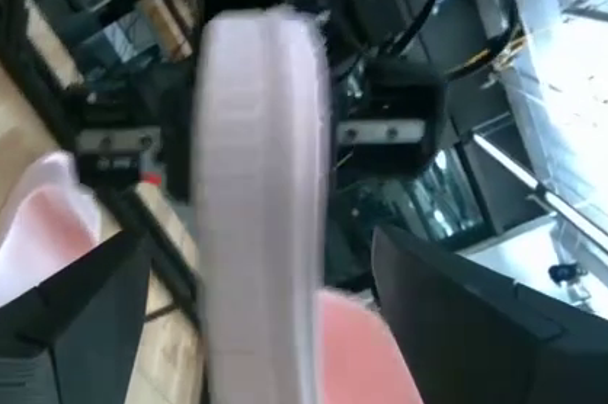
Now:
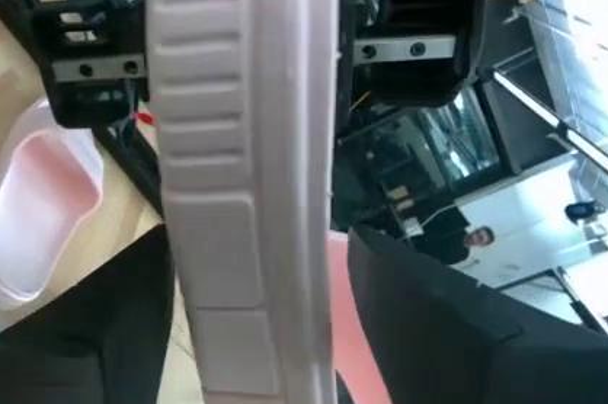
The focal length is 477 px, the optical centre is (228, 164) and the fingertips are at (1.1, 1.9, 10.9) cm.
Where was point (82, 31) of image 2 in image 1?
[105, 107]
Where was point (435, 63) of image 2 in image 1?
[406, 145]
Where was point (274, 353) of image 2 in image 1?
[274, 385]
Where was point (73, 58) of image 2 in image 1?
[95, 131]
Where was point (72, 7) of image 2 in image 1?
[102, 89]
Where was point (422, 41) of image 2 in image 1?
[396, 125]
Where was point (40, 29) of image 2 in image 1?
[68, 105]
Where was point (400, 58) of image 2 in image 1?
[377, 141]
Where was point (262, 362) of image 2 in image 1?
[264, 391]
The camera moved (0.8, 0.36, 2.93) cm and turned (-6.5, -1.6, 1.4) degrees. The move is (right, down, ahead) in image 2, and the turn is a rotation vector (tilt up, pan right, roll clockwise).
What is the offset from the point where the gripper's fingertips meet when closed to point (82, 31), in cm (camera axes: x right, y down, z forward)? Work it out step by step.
Match in image 1: (105, 107)
Lens distortion: small
Corrected for the turn = (105, 107) rotated by (6.5, 1.6, -1.4) degrees = (115, 55)
Disparity in x = 115 - 82 = 33 px
Pixels from centre = 115 - 228 = -113 px
Depth = (focal length × move right - pixels from centre × move ahead) / disparity = (477 × 0.8 - (-113) × 2.93) / 33 = (381.6 - (-331.09)) / 33 = 712.69 / 33 = 21.6 cm
Right of the camera = (x - centre x) × depth / focal length = (82 - 228) × 21.6 / 477 = -6.6 cm
Down from the camera = (y - centre y) × depth / focal length = (31 - 164) × 21.6 / 477 = -6.0 cm
Offset = (right, down, depth) - fingertips = (-6.6, -6.0, 21.6) - (1.1, 1.9, 10.9) = (-7.7, -7.9, 10.7) cm
Is that point where the fingertips would close? no
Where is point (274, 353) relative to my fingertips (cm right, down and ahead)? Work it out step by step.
Match in image 1: (274, 385)
Lens distortion: small
Corrected for the turn = (274, 385) rotated by (6.5, 1.6, -1.4) degrees = (290, 322)
Disparity in y = 322 - 353 = -31 px
Pixels from centre = 322 - 164 = 158 px
Depth = (focal length × move down - pixels from centre × move ahead) / disparity = (477 × 0.36 - 158 × 2.93) / (-31) = (171.72 - 462.94) / (-31) = -291.22 / (-31) = 9.4 cm
Right of the camera = (x - centre x) × depth / focal length = (274 - 228) × 9.4 / 477 = 0.9 cm
Down from the camera = (y - centre y) × depth / focal length = (353 - 164) × 9.4 / 477 = 3.7 cm
Offset = (right, down, depth) - fingertips = (0.9, 3.7, 9.4) - (1.1, 1.9, 10.9) = (-0.2, 1.8, -1.5) cm
Is that point where the fingertips would close? maybe
